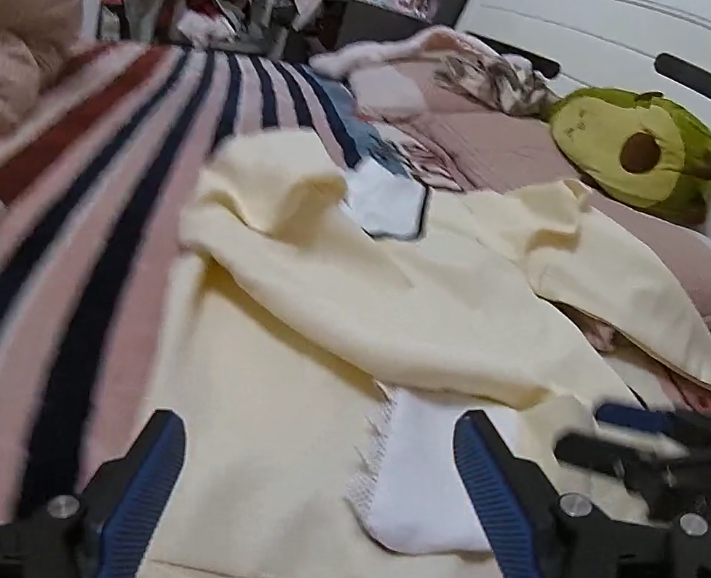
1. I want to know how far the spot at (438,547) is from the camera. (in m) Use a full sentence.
The spot at (438,547) appears at a camera distance of 0.192 m.
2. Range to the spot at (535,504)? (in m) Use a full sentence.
The spot at (535,504) is at a depth of 0.078 m.
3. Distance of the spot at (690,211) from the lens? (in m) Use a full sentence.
The estimated depth of the spot at (690,211) from the camera is 0.592 m.
